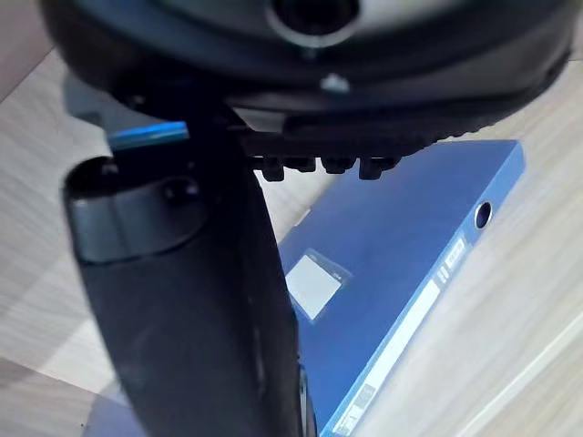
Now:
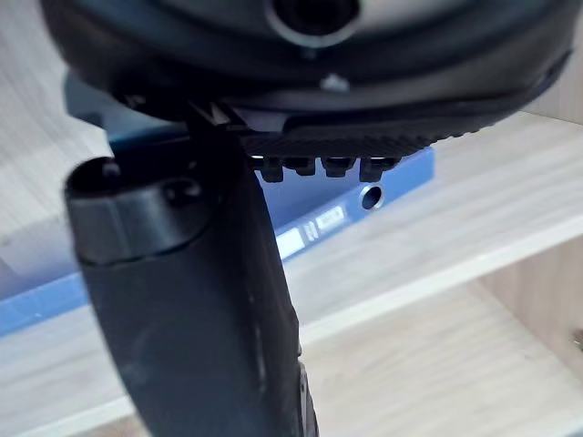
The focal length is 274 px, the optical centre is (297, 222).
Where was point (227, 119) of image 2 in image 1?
on the gripper
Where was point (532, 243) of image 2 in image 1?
out of view
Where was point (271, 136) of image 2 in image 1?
on the gripper
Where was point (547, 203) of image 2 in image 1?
out of view
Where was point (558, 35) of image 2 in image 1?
on the gripper
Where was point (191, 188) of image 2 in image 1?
on the gripper
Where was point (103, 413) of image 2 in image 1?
out of view
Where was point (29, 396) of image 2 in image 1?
out of view
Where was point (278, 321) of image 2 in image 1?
on the gripper
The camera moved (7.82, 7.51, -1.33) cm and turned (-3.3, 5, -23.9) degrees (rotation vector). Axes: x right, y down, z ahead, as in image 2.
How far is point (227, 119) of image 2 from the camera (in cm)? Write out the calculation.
Match in image 1: it moves with the camera, so can't triangulate
Estimated depth ≈ 5.9 cm
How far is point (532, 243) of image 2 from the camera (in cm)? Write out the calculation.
Match in image 1: out of view, so can't triangulate
Estimated depth ≈ 17.5 cm
